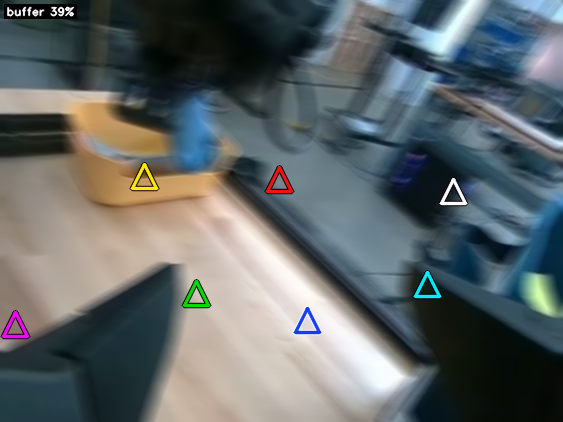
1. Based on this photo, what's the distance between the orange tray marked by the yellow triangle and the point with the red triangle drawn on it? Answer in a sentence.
From the orange tray marked by the yellow triangle to the point with the red triangle drawn on it it is 206.1 cm.
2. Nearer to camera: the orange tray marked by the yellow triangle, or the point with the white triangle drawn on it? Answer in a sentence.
Checking the orange tray marked by the yellow triangle against the point with the white triangle drawn on it, the one with less depth is the orange tray marked by the yellow triangle.
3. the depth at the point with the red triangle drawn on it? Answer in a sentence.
Measured from the camera, the point with the red triangle drawn on it is 254.5 cm away.
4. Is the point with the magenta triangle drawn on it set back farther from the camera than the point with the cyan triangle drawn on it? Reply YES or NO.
YES.
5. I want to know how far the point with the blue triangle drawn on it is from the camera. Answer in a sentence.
The distance between the camera and the point with the blue triangle drawn on it comes out to 46.8 cm.
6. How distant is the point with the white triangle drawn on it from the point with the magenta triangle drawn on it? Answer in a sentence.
Straight-line distance, the point with the magenta triangle drawn on it to the point with the white triangle drawn on it: 294.5 cm.
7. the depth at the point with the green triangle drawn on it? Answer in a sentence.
Along the camera's viewing axis, the point with the green triangle drawn on it is 42.8 cm out.
